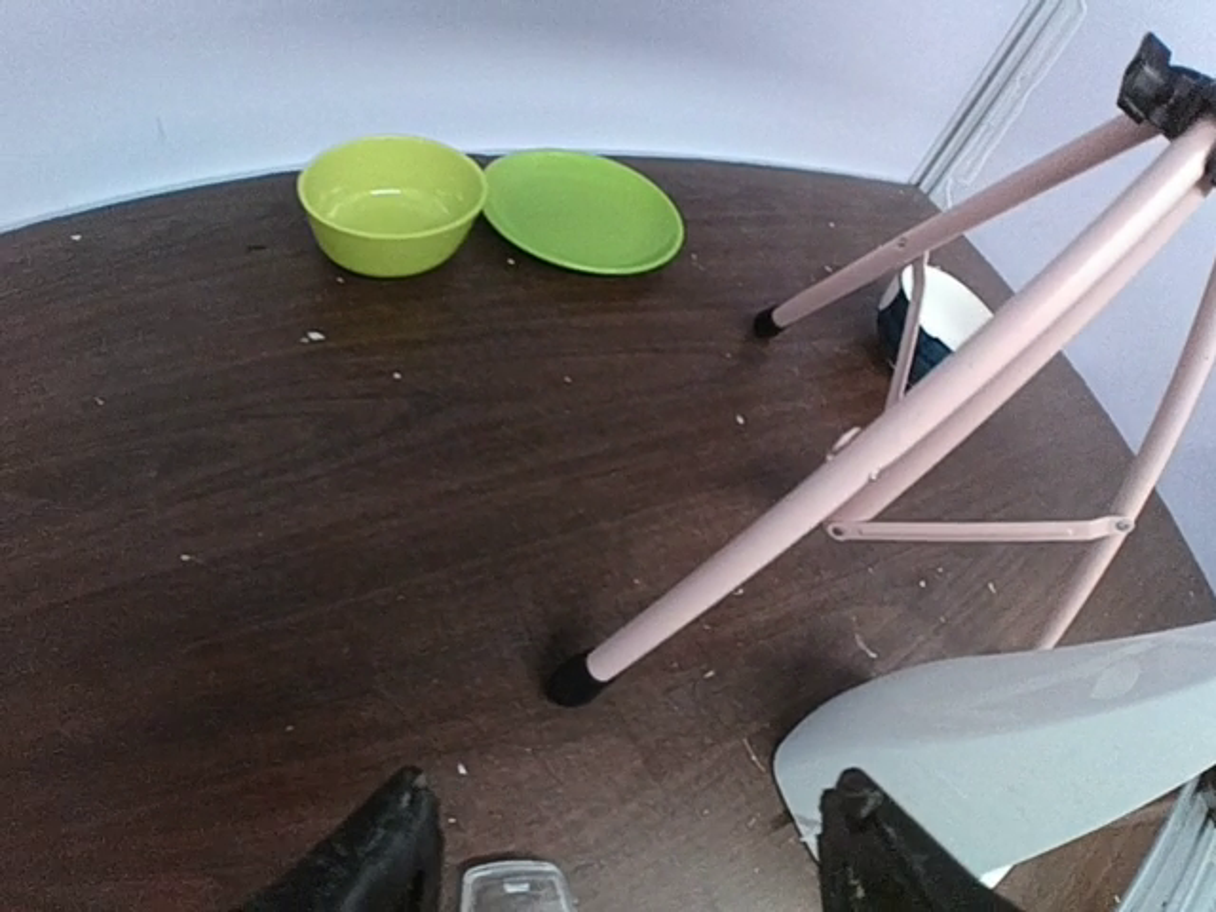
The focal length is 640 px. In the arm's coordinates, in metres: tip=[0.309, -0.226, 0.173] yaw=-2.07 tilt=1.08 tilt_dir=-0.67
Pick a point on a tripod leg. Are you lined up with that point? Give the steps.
Tripod leg: pixel (1121, 133)
Spot straight below the gripper: (503, 844)
Gap right in the image ≈ 0.148 m
Gap up in the image ≈ 0.178 m
Image right, in the arm's axes = (cos(yaw), sin(yaw)) = (cos(-2.07), sin(-2.07)) = (-0.479, -0.878)
Image up, in the arm's axes = (-sin(yaw), cos(yaw)) = (0.878, -0.479)
Move = gap right × image right + gap up × image up = 0.148 × (-0.479, -0.878) + 0.178 × (0.878, -0.479) = (0.085, -0.215) m
New position = tip + move = (0.309, -0.226) + (0.085, -0.215) = (0.394, -0.441) m
Distance to move = √(0.085² + (-0.215)²) = 0.231 m
Lined up (within 0.02 m)? 0.231 ≥ 0.02, so no
